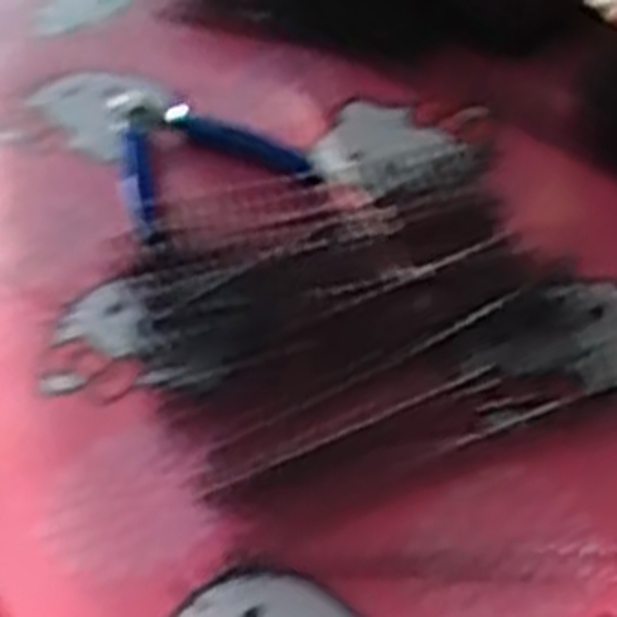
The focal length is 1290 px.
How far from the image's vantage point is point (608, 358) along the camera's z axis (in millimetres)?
472

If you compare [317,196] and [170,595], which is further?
[317,196]

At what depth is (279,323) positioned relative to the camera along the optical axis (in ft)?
1.605

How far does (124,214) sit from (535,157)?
0.181m

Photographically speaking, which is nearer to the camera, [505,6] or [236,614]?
[236,614]

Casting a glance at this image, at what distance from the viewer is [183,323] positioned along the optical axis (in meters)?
0.503

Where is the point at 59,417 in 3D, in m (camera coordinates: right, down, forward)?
(-0.094, 0.041, 0.491)

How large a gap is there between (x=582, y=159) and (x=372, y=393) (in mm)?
167

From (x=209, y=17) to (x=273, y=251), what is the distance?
22.1 centimetres

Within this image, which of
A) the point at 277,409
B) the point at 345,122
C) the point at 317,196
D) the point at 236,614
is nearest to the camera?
the point at 236,614

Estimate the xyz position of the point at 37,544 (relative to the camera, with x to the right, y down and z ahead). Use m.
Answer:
(-0.094, 0.082, 0.452)

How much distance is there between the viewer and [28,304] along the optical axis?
0.538 meters

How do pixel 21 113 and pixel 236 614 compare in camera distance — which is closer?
pixel 236 614

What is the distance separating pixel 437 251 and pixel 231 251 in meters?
0.085

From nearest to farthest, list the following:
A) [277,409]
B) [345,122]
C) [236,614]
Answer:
[236,614] < [277,409] < [345,122]

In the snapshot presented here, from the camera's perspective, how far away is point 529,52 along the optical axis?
24.01 inches

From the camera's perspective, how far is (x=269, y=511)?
0.435 metres

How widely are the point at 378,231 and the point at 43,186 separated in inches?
6.73

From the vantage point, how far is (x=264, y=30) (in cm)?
66.9

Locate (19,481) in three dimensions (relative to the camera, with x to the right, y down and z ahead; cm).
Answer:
(-10.5, 6.3, 47.2)

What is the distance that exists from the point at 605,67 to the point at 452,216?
4.67 inches

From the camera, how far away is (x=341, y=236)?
52.2cm

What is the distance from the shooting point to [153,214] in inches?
21.88
